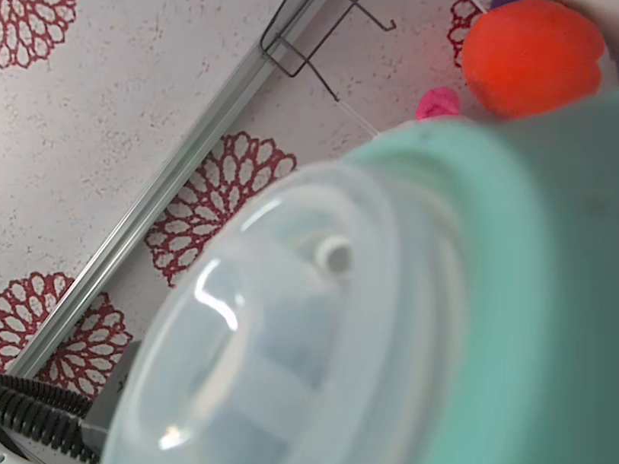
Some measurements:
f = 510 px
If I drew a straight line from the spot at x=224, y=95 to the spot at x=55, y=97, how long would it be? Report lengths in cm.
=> approx. 19.1 centimetres
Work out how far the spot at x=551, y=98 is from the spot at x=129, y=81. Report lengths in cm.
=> approx. 39.5 centimetres
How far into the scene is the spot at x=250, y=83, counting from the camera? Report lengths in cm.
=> approx. 54.5 centimetres
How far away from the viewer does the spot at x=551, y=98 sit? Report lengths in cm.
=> approx. 54.0 centimetres
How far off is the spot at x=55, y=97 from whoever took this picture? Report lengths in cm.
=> approx. 52.0 centimetres
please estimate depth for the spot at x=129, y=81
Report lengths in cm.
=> approx. 53.6 centimetres
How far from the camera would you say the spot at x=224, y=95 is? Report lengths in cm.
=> approx. 53.9 centimetres
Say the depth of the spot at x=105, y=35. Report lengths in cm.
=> approx. 51.6 centimetres
